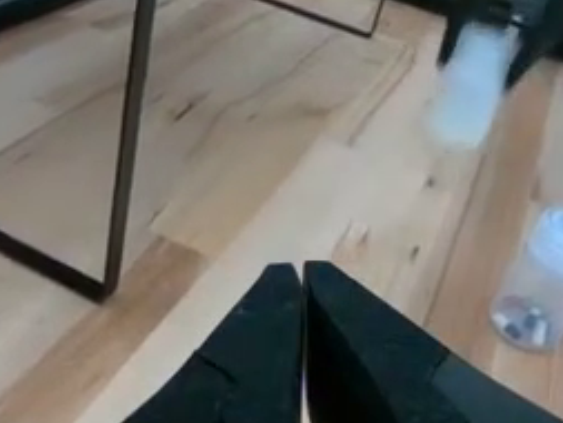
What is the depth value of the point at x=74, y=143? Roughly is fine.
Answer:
16 inches
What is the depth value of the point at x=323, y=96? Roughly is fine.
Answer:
20 inches
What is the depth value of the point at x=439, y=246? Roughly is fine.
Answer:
16 inches
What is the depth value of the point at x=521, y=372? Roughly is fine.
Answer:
13 inches
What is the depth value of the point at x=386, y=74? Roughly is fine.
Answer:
23 inches
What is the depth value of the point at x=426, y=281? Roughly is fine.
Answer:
15 inches
